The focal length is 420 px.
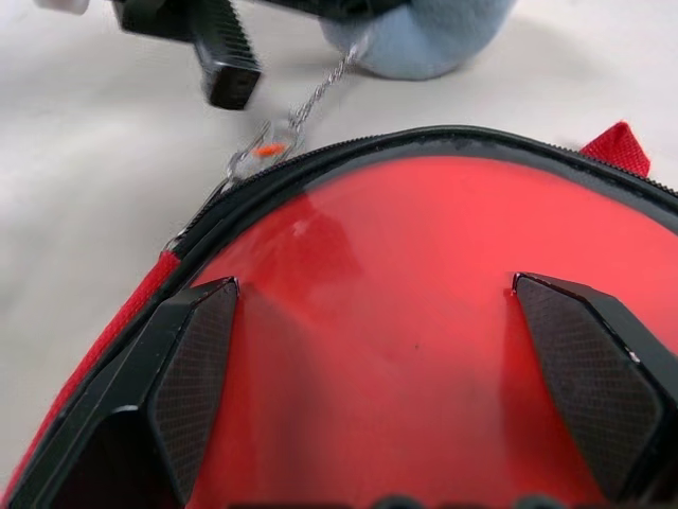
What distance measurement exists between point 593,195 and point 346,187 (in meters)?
0.08

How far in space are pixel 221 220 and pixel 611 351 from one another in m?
0.09

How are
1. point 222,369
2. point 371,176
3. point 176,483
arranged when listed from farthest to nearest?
point 371,176, point 222,369, point 176,483

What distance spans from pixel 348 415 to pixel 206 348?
34 mm

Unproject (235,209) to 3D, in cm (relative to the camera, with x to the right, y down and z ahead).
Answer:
(-2.7, -1.2, 11.5)

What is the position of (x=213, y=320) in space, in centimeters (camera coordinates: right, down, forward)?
(-2.5, 1.4, 8.7)

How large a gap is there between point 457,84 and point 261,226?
11.4cm

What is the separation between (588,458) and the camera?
73mm

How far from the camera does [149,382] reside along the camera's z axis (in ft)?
0.20

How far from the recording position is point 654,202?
12.7 centimetres

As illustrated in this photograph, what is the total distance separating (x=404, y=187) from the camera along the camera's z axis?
4.94 inches

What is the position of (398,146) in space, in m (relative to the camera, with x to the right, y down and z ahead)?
(0.021, -0.034, 0.134)

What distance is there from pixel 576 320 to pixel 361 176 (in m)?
0.07

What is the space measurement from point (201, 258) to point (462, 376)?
70 millimetres

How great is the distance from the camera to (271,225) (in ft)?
0.38

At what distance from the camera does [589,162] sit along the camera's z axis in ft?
0.44

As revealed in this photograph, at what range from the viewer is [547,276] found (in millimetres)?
99

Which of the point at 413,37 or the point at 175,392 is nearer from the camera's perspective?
the point at 175,392

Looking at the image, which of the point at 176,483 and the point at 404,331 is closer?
the point at 176,483

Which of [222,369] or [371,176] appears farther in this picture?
[371,176]

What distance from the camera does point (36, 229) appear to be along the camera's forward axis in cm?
13.4

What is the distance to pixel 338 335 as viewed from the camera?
100 millimetres

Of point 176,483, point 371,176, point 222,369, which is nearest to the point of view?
point 176,483
